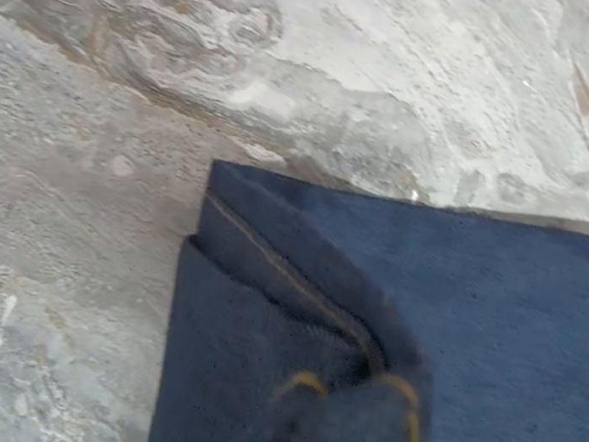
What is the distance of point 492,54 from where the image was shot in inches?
12.08

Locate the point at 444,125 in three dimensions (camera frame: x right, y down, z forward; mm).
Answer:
(84, -51, 311)

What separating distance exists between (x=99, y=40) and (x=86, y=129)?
44mm

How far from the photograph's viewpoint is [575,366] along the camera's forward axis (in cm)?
32.7

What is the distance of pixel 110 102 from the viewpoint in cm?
30.0

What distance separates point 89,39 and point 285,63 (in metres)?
0.101

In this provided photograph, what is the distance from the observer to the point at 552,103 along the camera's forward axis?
1.025 feet

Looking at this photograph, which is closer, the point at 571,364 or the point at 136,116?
the point at 136,116

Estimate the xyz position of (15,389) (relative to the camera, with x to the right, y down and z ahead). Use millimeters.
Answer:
(-143, 79, 317)

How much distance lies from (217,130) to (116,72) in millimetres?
59

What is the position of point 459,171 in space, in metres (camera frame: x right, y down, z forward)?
(0.093, -0.027, 0.315)

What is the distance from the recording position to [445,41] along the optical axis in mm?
304

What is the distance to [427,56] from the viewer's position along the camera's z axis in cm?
30.5

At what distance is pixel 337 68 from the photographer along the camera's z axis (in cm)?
30.4

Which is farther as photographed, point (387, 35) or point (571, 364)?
point (571, 364)

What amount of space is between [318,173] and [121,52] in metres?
0.119

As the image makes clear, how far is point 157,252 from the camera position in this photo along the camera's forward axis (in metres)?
0.311

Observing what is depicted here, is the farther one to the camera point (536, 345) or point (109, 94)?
point (536, 345)

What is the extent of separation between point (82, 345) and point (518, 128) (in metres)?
0.260

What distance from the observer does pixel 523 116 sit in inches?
12.31

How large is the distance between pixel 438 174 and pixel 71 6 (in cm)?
21.2
